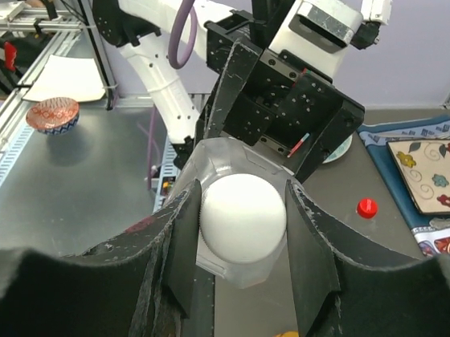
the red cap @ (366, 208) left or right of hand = right
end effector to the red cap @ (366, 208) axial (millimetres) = 160
